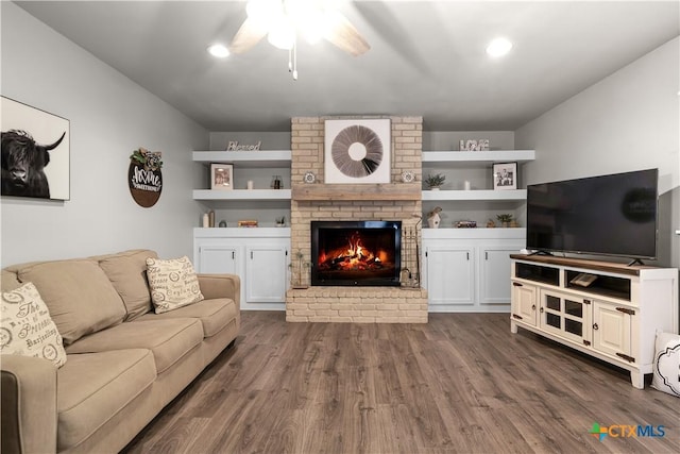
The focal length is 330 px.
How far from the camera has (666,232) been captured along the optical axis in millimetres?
2523

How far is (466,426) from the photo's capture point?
6.06ft

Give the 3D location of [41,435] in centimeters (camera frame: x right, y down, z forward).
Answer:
(-103, 72, 116)

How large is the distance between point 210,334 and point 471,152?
12.2 ft

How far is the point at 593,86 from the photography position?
3.25 meters

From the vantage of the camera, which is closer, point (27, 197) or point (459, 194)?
point (27, 197)

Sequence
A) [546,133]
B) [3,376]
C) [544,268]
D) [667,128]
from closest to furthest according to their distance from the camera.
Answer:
[3,376] → [667,128] → [544,268] → [546,133]

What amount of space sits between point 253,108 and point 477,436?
3738mm

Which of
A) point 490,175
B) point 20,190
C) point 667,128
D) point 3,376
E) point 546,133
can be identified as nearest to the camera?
point 3,376

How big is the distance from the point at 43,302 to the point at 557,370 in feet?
11.0

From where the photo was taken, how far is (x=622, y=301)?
2398 millimetres

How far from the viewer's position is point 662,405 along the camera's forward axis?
6.82 ft

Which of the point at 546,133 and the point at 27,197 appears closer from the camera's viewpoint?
the point at 27,197

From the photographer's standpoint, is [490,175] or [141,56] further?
[490,175]

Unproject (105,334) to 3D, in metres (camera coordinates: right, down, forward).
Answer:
(-1.42, 0.65, 2.02)

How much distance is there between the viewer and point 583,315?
2695 millimetres

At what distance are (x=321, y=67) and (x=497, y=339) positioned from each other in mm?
3042

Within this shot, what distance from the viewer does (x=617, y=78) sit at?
296 centimetres

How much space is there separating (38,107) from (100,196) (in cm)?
78

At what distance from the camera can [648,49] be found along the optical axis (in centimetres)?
260

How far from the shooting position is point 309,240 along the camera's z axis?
168 inches

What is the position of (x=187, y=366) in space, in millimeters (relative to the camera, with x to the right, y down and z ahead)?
(-1004, 917, 2205)

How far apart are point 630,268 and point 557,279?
0.70 metres
